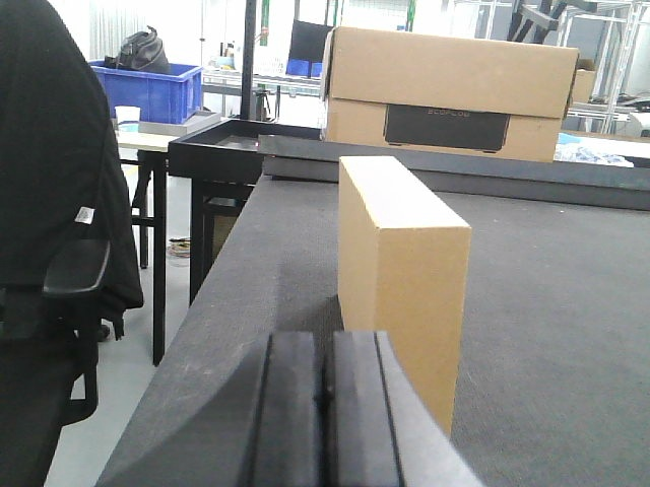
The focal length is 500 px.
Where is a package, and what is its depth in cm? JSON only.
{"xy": [474, 96], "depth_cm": 97.7}
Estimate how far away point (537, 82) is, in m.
0.973
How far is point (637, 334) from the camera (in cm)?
50.7
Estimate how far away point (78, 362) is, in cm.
92.8
